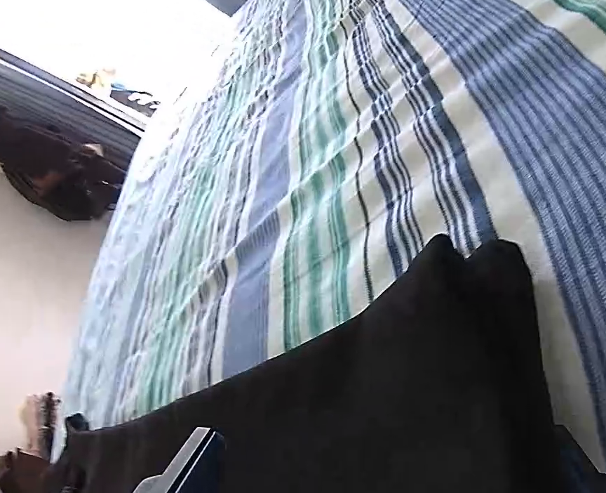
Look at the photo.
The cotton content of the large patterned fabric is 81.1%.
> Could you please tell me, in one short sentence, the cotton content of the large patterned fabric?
The cotton content of the large patterned fabric is 81.1%.
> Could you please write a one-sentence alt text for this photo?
A dark cloth item lies in front of a wide spread of blue, green and white striped fabric in a bright room.
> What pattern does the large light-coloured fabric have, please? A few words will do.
Blue, green and white stripes
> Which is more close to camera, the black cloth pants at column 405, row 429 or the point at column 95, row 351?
black cloth pants at column 405, row 429
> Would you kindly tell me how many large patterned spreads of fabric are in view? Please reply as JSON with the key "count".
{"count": 1}
